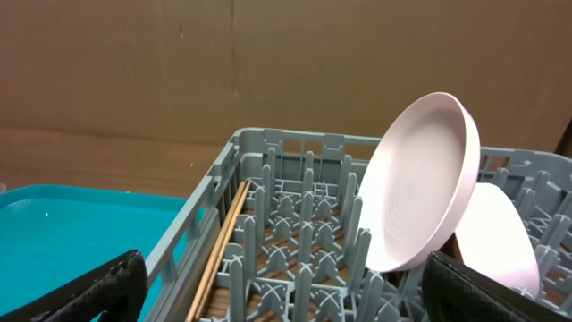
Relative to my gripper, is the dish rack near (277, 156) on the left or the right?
left

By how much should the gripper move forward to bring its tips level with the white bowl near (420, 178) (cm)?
approx. 18.3 centimetres

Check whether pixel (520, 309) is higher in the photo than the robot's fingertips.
no

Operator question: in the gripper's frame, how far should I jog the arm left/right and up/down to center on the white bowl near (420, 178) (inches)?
right by 5.3 inches / down by 2.5 inches

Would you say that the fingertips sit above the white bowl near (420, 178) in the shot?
no

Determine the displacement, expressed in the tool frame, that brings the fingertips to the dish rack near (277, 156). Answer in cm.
left by 1.2 centimetres / down by 11.5 centimetres / forward by 35.1 centimetres

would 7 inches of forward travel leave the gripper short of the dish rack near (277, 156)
yes

